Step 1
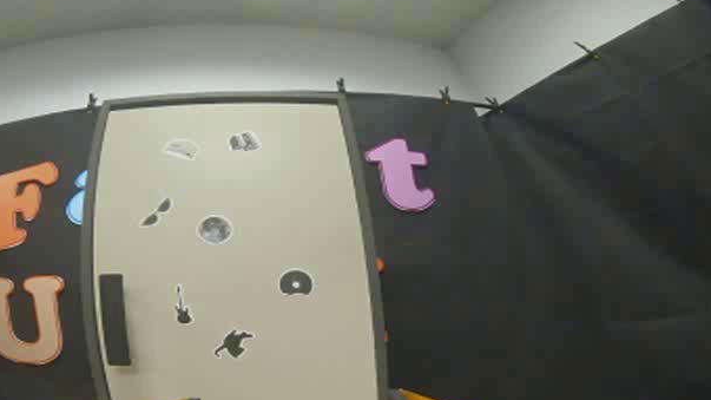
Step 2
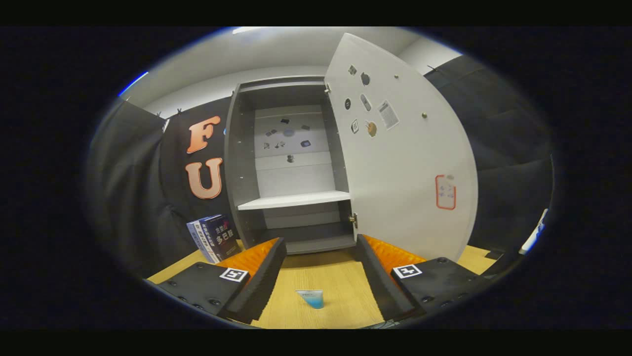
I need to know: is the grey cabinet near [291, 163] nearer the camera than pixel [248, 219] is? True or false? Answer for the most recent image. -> False
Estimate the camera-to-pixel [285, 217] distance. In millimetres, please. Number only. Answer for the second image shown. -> 818
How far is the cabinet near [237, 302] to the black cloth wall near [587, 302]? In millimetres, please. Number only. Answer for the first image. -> 1039
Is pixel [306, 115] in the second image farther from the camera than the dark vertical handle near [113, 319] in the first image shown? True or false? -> True
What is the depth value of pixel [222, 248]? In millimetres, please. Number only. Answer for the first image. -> 489
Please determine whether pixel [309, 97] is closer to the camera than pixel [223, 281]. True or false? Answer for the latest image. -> False
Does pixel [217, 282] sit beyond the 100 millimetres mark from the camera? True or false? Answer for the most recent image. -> False
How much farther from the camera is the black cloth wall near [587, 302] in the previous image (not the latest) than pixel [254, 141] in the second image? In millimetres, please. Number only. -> 235
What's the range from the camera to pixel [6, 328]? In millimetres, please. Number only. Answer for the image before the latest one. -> 655
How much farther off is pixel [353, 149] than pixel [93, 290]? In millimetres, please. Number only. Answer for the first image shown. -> 196
